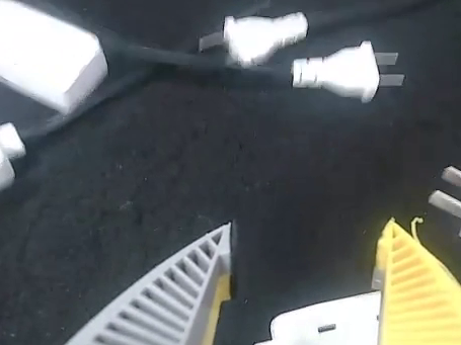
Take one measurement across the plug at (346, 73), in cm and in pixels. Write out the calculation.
Actual size ≈ 2.3 cm
Opposite edges: (340, 50), (352, 96)
Size in pixels = √((352 - 340)² + (96 - 50)²) = 48 px
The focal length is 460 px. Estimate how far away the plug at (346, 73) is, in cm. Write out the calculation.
Distance = focal length · actual size / size in pixels = 460 · 2.3 / 48 = 22.0 cm
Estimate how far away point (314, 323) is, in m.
0.160
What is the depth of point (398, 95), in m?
0.223
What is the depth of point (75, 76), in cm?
18.3
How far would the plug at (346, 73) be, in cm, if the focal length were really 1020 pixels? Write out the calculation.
Distance = focal length · actual size / size in pixels = 1020 · 2.3 / 48 = 48.9 cm
